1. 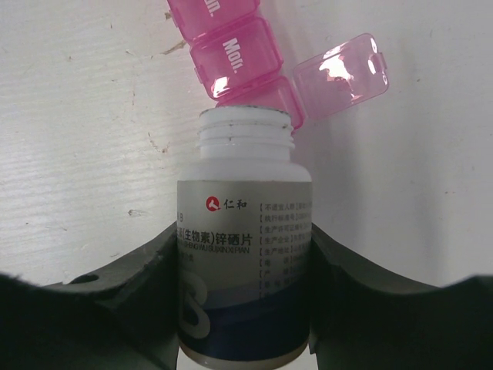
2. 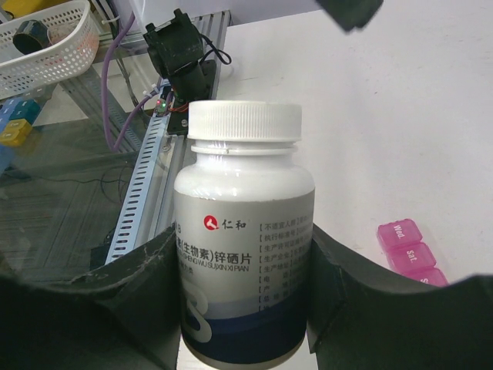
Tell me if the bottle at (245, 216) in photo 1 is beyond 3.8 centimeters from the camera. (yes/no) Yes
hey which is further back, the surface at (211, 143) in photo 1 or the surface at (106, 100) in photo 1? surface at (106, 100) in photo 1
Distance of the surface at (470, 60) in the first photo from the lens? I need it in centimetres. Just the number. 15.9
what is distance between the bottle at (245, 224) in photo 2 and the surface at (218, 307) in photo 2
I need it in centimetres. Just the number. 2.9
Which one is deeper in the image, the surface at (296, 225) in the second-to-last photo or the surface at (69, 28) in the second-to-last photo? surface at (69, 28) in the second-to-last photo
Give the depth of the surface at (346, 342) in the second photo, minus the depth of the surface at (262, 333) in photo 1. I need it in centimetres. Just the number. -2.0
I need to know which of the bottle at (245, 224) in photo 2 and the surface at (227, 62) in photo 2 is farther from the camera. surface at (227, 62) in photo 2
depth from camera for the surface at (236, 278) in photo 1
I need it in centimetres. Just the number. 9.2
